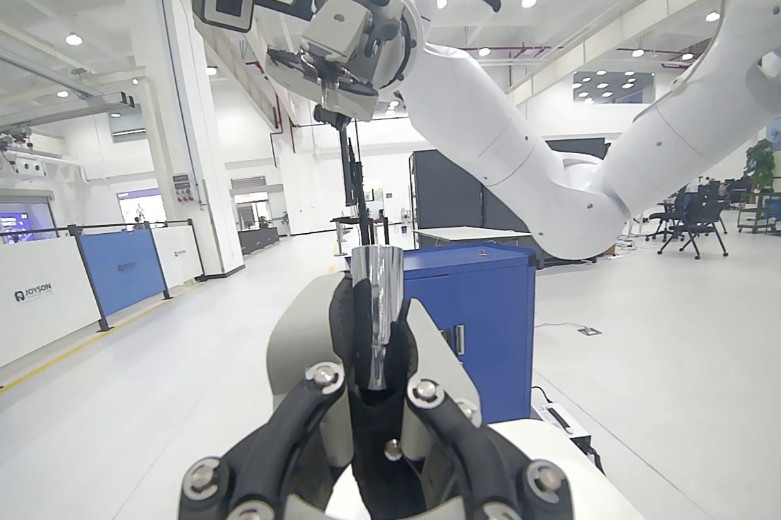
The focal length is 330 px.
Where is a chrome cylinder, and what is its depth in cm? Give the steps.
Pixel: (378, 265)
Edges: (376, 245), (380, 389)
Span in pixels = √((380 - 376)² + (389 - 245)²) = 144 px
Physical span ≈ 5.0 cm
Depth = focal length × physical span / span in pixels = 330 × 5.0 / 144 = 11.5 cm
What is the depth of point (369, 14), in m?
0.16
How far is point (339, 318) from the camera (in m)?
0.11
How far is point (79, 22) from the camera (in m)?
3.99
